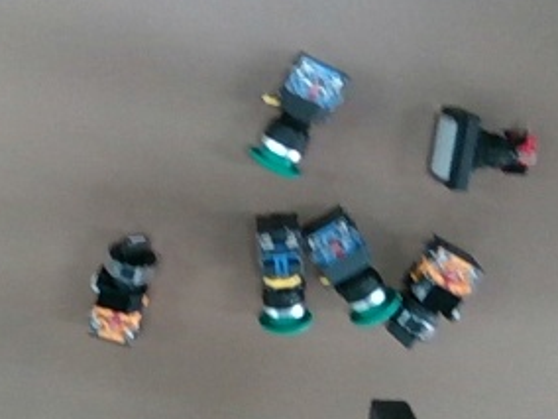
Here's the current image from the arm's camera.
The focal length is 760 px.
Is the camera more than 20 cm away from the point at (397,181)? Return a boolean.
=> True
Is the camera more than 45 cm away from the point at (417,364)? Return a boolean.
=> True
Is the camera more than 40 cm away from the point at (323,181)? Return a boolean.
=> True
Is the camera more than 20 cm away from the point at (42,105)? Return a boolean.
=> True
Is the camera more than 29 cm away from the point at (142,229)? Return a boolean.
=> True
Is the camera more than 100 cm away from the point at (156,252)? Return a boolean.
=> False
